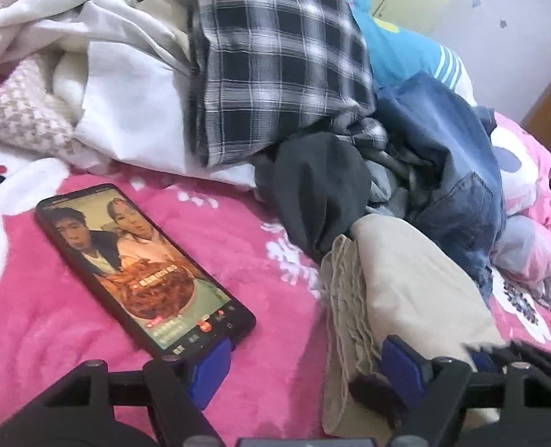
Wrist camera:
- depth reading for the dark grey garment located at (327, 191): 34 centimeters
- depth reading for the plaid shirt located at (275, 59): 32 centimeters
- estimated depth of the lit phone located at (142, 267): 21 centimeters
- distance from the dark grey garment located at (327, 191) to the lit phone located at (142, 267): 19 centimeters
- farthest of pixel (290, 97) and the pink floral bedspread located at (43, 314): pixel (290, 97)
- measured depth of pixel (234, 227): 30 centimeters
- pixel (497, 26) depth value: 199 centimeters
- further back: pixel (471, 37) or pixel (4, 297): pixel (471, 37)
